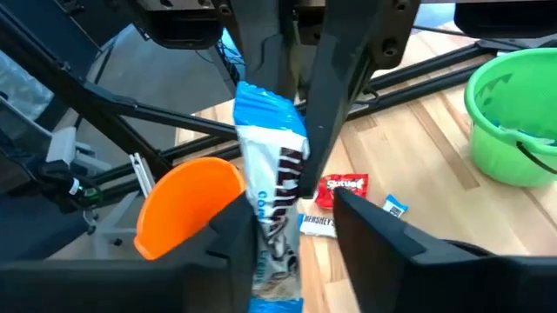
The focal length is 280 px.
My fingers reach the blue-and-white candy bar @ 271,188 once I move twelve millimetres left, sixteen millimetres up and nineteen millimetres back.
